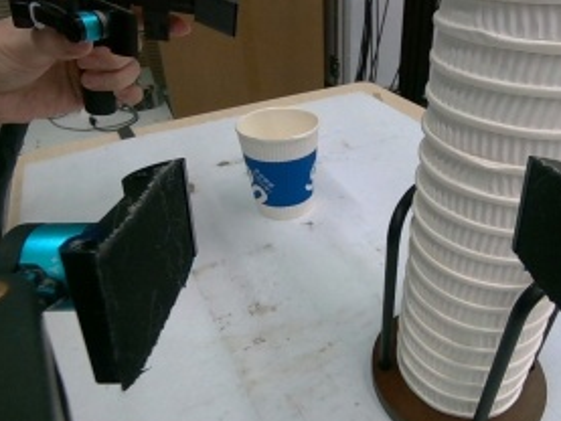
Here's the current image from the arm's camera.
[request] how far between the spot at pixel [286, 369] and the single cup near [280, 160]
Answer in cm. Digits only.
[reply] 18.0
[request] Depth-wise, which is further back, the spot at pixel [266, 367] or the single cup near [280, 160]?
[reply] single cup near [280, 160]
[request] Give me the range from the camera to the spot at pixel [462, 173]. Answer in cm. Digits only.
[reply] 17.0
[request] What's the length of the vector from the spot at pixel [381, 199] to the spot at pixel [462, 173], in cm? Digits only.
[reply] 29.1
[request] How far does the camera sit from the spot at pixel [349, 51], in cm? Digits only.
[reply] 205.1
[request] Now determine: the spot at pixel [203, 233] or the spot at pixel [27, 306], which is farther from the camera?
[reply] spot at pixel [203, 233]
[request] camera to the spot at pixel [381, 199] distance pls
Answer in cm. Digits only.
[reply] 45.8
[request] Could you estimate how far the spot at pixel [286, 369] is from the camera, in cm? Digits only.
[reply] 29.4
